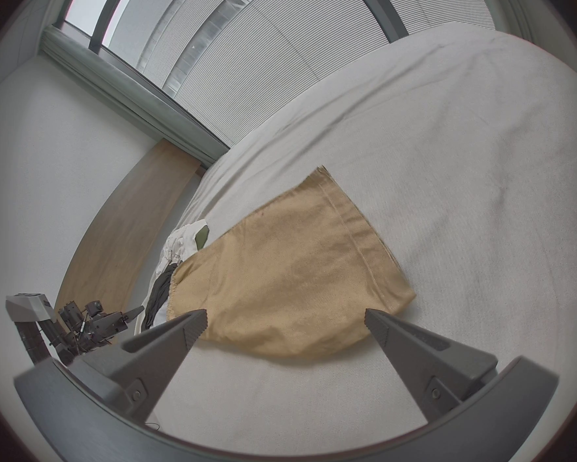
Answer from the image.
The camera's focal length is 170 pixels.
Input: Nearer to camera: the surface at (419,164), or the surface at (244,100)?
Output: The surface at (419,164).
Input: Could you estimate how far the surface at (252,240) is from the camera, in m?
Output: Approximately 0.297m.
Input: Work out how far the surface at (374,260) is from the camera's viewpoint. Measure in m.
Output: Approximately 0.150m.
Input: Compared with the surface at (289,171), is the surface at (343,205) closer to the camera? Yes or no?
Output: Yes.
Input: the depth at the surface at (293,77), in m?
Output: Approximately 0.794m.
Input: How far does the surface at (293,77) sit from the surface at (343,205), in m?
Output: Approximately 1.058m.
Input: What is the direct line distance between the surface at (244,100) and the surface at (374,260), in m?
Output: Approximately 1.249m.
